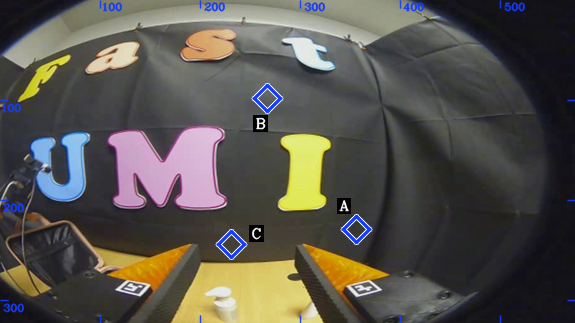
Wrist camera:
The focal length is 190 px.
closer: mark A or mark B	mark B
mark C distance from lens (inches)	21
